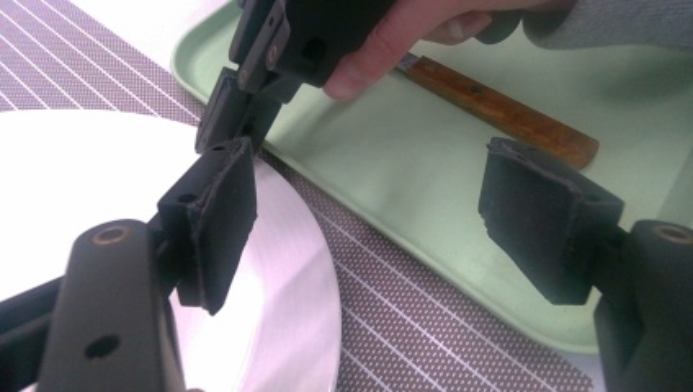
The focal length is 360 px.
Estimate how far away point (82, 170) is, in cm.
15.7
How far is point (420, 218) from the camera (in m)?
0.160
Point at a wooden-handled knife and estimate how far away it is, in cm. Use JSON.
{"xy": [499, 111], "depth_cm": 17.2}
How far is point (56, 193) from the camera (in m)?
0.159
